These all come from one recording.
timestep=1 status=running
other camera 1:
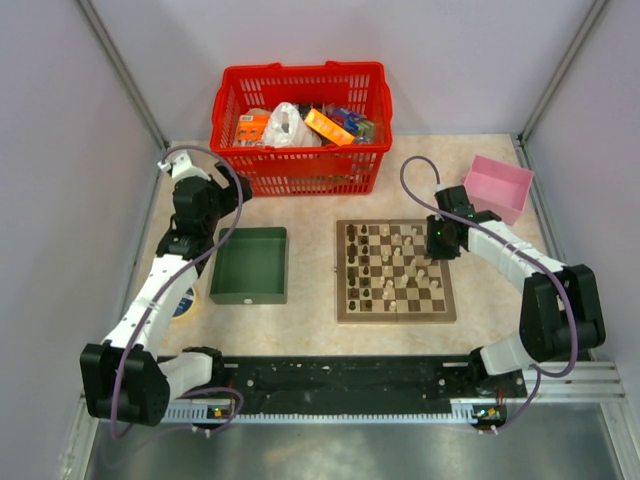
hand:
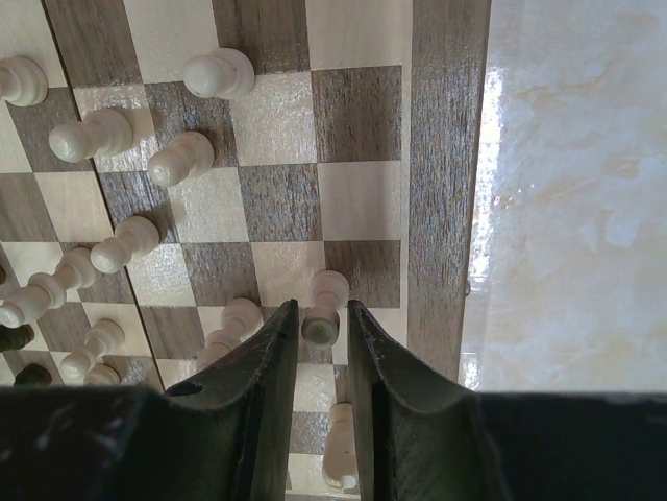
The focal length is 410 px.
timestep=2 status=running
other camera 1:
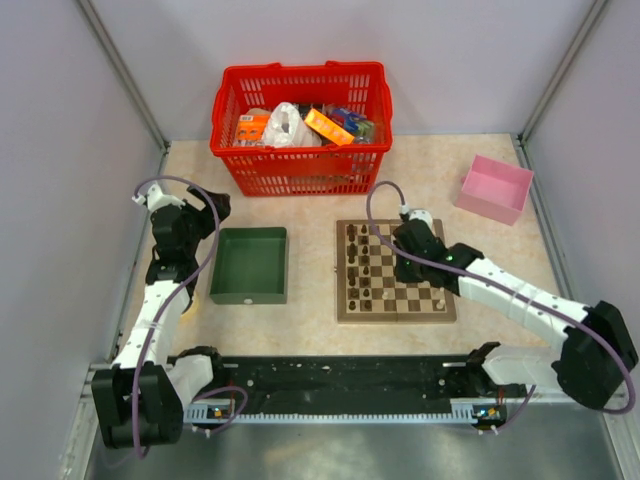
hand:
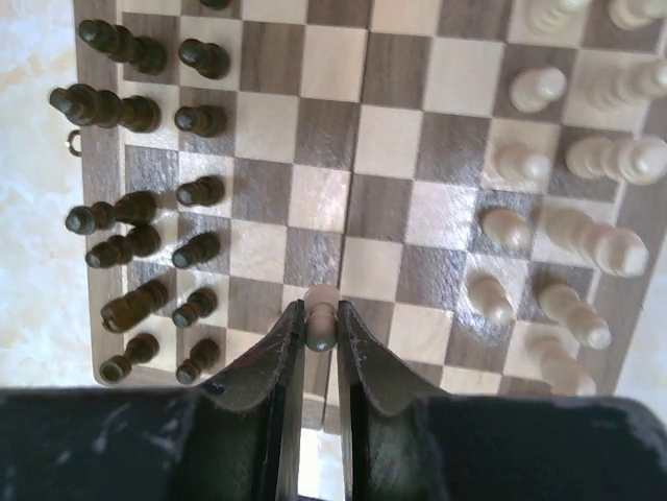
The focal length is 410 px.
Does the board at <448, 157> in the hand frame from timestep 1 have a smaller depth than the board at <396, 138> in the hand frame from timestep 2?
yes
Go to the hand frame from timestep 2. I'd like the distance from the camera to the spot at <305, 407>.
22.9cm
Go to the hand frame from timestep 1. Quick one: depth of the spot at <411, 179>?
14.5cm
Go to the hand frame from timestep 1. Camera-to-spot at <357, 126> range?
14.0cm
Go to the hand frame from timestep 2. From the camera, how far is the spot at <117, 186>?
21.4cm
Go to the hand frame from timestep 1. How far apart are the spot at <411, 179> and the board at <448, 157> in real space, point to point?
1.5cm
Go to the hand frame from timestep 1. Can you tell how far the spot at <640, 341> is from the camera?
18.9cm
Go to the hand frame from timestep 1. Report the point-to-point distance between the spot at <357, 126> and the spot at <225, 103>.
4.7cm
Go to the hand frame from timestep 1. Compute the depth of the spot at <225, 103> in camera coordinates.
14.2cm
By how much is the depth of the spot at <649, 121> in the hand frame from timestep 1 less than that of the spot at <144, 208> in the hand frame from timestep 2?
5.6cm
